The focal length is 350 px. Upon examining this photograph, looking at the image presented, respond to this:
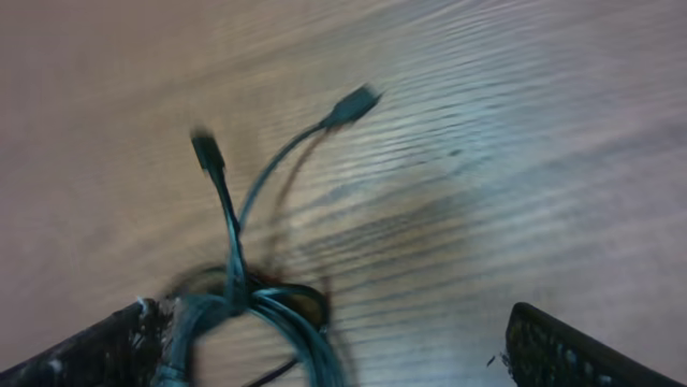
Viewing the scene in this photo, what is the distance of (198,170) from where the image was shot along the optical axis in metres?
0.228

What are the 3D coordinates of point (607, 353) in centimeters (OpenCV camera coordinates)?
(5.1, 3.1, 6.6)

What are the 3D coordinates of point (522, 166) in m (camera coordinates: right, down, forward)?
(0.094, -0.013, 0.180)

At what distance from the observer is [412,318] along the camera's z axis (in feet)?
0.627

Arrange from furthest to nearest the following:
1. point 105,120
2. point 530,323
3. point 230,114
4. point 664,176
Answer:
point 105,120 → point 230,114 → point 664,176 → point 530,323

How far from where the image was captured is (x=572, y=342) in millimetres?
71

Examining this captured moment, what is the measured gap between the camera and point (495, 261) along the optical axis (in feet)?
0.596

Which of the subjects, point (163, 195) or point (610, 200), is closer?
point (610, 200)

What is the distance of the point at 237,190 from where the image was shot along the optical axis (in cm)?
22.0

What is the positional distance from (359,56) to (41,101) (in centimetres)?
24.9

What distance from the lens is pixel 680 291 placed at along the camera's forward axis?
6.36 inches

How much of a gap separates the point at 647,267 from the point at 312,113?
189 millimetres

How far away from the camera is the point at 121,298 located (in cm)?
24.0

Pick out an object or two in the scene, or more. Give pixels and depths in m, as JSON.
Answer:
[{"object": "coil", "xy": [247, 296], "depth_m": 0.205}]

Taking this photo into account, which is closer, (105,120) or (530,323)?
(530,323)

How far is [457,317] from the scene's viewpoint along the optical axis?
18.5 centimetres

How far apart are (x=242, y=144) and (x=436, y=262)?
0.449ft

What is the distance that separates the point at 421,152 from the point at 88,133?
0.778 feet
